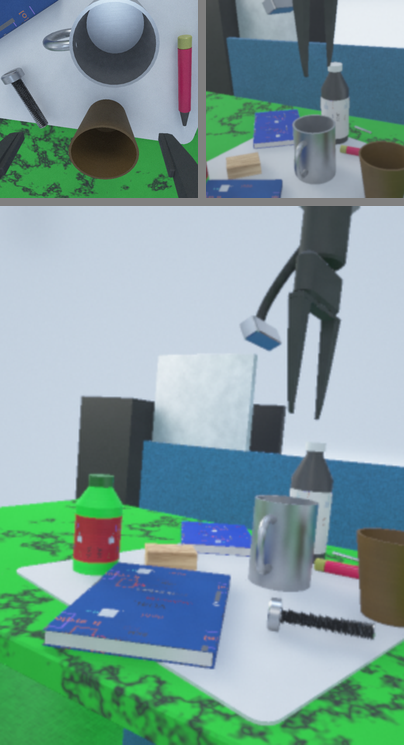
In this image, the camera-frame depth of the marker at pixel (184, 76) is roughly 29.5 cm.
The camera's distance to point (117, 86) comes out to 21.3 cm.
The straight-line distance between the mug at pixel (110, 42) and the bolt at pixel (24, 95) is 14.0 cm.
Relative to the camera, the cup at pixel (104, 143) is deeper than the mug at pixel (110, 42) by 4.9 cm.
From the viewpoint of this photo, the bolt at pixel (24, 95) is 32.3 cm away.
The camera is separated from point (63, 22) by 29.1 cm.
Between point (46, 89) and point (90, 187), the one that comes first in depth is point (46, 89).
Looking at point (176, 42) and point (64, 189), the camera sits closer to point (176, 42).
